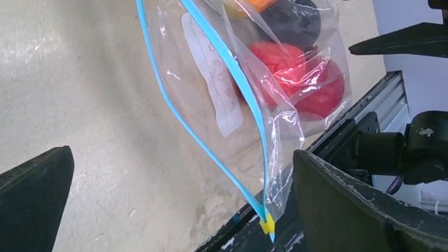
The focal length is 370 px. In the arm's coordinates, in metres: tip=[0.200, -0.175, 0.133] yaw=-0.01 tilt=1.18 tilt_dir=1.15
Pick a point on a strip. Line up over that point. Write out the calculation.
Strip: pixel (218, 88)
Going straight down, the gripper lands at: (50, 156)
Gap right in the image ≈ 0.160 m
Gap up in the image ≈ 0.068 m
Image right, in the arm's axes = (cos(yaw), sin(yaw)) = (cos(-0.01), sin(-0.01)) = (1.000, -0.010)
Image up, in the arm's axes = (-sin(yaw), cos(yaw)) = (0.010, 1.000)
Move = gap right · image right + gap up · image up = 0.160 · (1.000, -0.010) + 0.068 · (0.010, 1.000) = (0.161, 0.066) m
Target = tip + move = (0.200, -0.175) + (0.161, 0.066) = (0.361, -0.109) m
Length of the move = √(0.161² + 0.066²) = 0.174 m
Already lined up (within 0.02 m)? 0.174 ≥ 0.02, so no
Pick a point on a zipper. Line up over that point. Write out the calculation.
Zipper: pixel (267, 224)
Going straight down, the gripper lands at: (50, 156)
Gap right in the image ≈ 0.151 m
Gap up in the image ≈ -0.050 m
Image right, in the arm's axes = (cos(yaw), sin(yaw)) = (cos(-0.01), sin(-0.01)) = (1.000, -0.010)
Image up, in the arm's axes = (-sin(yaw), cos(yaw)) = (0.010, 1.000)
Move = gap right · image right + gap up · image up = 0.151 · (1.000, -0.010) + (-0.050) · (0.010, 1.000) = (0.150, -0.052) m
Target = tip + move = (0.200, -0.175) + (0.150, -0.052) = (0.350, -0.227) m
Length of the move = √(0.150² + (-0.052)²) = 0.159 m
Already lined up (within 0.02 m)? 0.159 ≥ 0.02, so no
